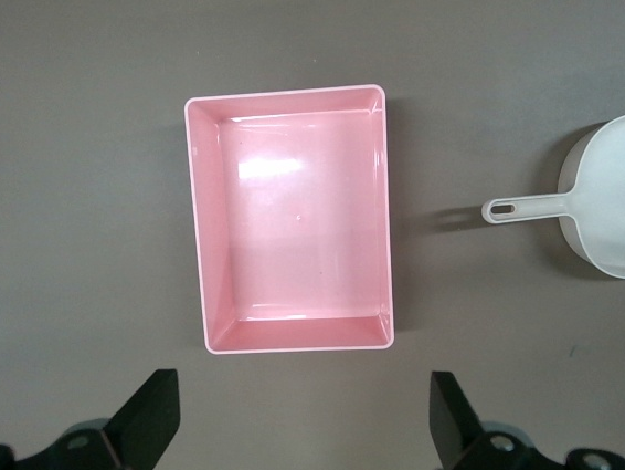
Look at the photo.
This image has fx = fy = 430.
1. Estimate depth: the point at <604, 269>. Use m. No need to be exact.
around 0.58 m
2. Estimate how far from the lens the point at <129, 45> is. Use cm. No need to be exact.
around 63 cm
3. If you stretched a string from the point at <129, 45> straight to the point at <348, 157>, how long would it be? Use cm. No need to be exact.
around 35 cm
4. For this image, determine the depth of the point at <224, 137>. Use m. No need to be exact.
around 0.63 m
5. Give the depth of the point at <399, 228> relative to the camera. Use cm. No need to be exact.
around 62 cm
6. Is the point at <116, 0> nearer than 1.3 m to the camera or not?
yes
